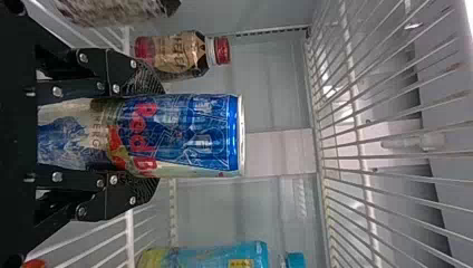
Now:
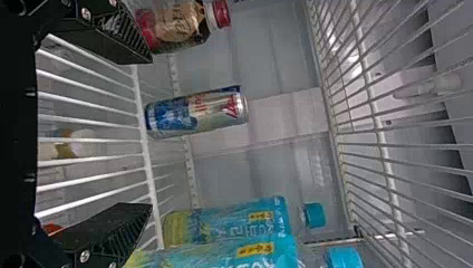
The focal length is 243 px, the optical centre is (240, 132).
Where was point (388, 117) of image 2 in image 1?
[375, 164]
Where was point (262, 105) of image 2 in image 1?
[253, 140]
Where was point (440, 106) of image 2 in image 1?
[424, 161]
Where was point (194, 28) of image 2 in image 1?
[193, 62]
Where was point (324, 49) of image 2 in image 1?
[318, 92]
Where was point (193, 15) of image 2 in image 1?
[193, 50]
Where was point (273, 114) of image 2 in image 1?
[263, 150]
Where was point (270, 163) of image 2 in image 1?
[255, 199]
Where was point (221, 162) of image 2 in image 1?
[205, 193]
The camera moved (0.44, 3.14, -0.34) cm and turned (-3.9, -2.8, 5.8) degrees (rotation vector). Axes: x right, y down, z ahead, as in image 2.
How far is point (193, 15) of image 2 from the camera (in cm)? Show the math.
Match in image 1: (193, 50)
Lens distortion: small
Corrected for the turn = (193, 50) rotated by (3.9, 2.8, -5.8) degrees = (195, 37)
Shift in y = 37 - 15 = 22 px
Pixels from centre = 37 - 132 = -95 px
Depth = (focal length * move down - pixels from centre * move ahead) / shift = (243 * 3.14 - (-95) * (-0.34)) / 22 = (763.02 - 32.3) / 22 = 730.72 / 22 = 33.2 cm
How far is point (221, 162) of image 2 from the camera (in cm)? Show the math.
Match in image 1: (205, 193)
Lens distortion: small
Corrected for the turn = (205, 193) rotated by (3.9, 2.8, -5.8) degrees = (223, 178)
Shift in y = 178 - 162 = 16 px
Pixels from centre = 178 - 132 = 46 px
Depth = (focal length * move down - pixels from centre * move ahead) / shift = (243 * 3.14 - 46 * (-0.34)) / 16 = (763.02 - (-15.64)) / 16 = 778.66 / 16 = 48.7 cm
